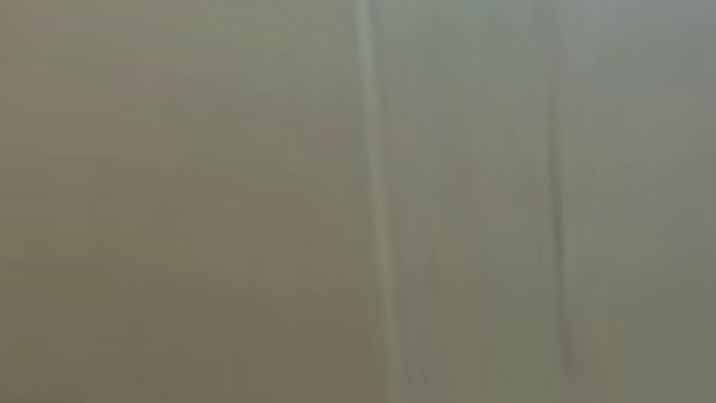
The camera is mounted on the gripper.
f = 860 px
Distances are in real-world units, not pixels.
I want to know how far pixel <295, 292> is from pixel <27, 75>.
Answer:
38 cm
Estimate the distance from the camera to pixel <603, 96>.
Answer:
61 cm
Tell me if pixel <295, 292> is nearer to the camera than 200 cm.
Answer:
yes
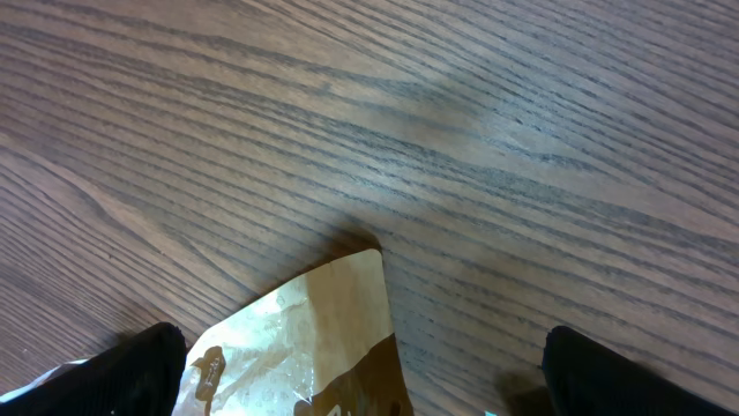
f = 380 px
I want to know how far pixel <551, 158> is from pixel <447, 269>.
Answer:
7 cm
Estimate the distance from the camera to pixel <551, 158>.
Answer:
16 cm
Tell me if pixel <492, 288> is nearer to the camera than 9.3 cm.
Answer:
no
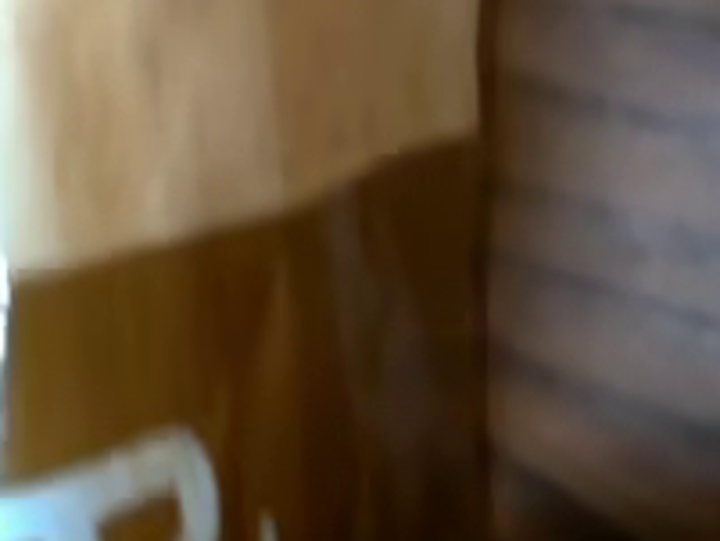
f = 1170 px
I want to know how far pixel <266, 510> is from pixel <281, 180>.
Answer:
2 cm
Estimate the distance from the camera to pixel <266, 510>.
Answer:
8 cm
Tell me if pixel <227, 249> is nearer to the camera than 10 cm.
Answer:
yes
